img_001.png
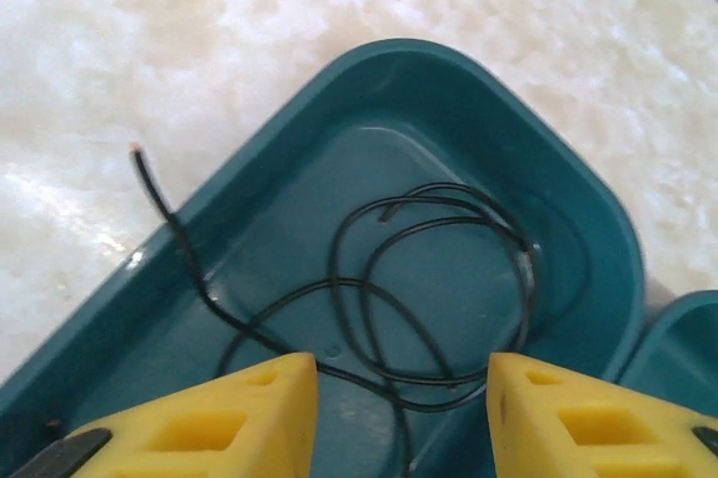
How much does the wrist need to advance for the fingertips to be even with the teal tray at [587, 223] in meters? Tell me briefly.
Around 0.122 metres forward.
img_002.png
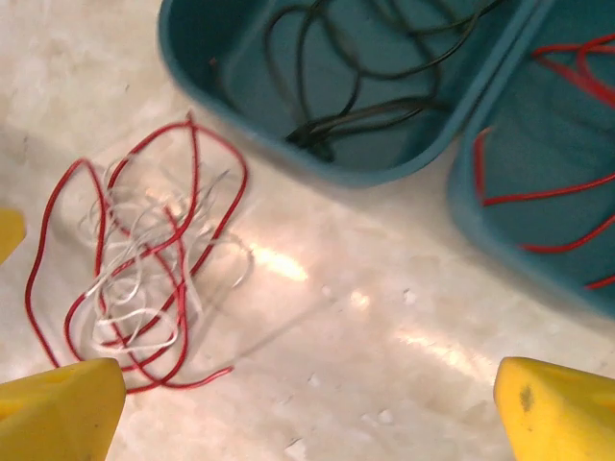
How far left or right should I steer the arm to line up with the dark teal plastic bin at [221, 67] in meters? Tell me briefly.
Looks like 0.057 metres to the left.
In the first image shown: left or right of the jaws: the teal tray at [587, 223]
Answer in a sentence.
It's right for the teal tray at [587, 223].
